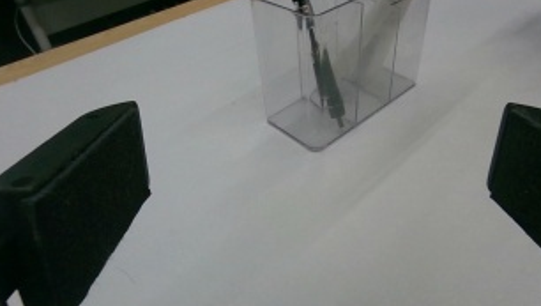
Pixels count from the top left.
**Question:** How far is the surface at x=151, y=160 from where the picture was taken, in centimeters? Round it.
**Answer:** ~29 centimeters

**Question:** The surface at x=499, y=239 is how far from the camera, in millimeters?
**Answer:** ~206 millimeters

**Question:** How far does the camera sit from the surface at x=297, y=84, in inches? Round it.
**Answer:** ~10 inches

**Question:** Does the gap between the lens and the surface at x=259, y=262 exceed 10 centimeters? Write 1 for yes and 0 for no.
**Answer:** 1

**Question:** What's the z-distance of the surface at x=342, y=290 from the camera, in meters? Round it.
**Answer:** ~0.20 meters

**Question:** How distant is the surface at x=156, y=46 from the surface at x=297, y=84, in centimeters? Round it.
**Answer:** ~25 centimeters

